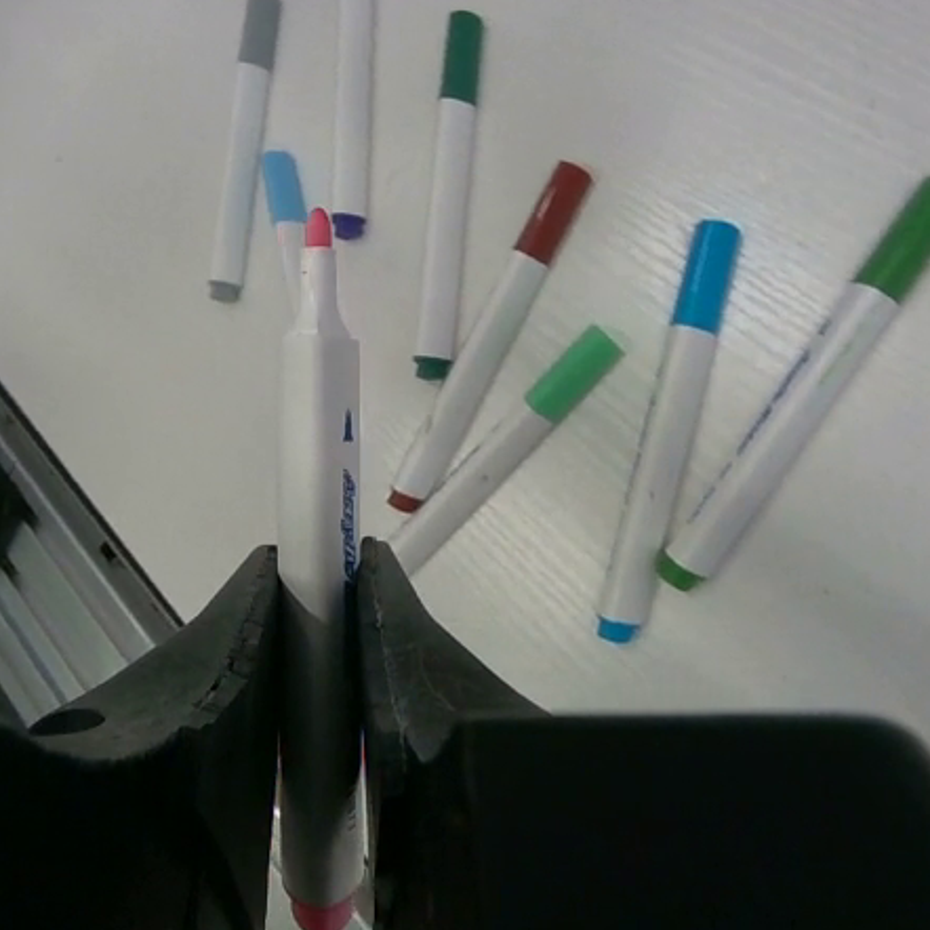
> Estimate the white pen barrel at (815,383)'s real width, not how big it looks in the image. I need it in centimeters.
1.3 cm
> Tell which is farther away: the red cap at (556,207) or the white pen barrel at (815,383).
The red cap
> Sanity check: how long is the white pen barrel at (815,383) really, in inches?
3.4 in
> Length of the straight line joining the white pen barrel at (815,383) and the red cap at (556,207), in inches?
3.5 in
